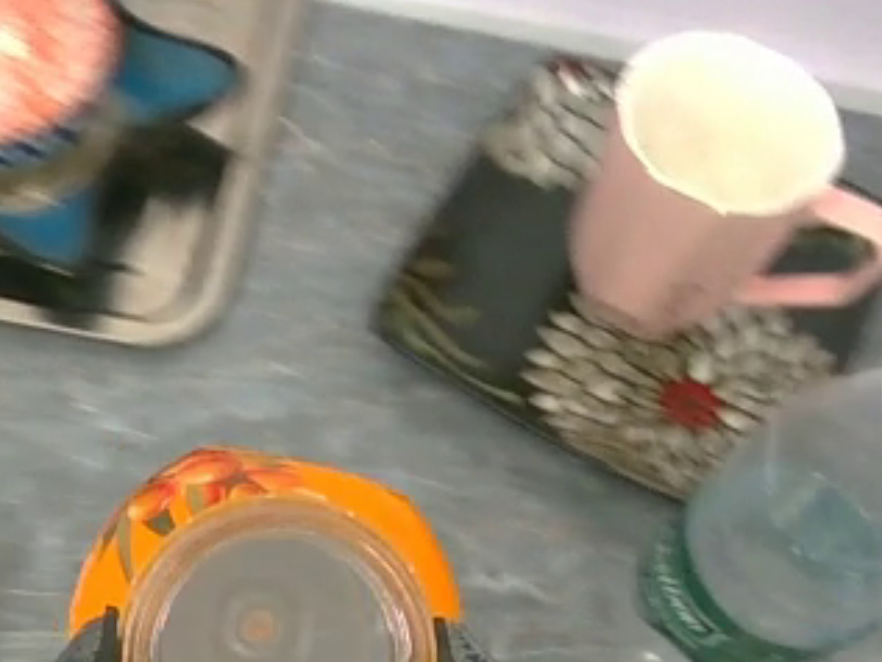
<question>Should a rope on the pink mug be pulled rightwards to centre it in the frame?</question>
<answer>No.</answer>
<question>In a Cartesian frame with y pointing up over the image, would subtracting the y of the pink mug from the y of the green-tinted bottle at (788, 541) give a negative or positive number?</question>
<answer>Negative.</answer>
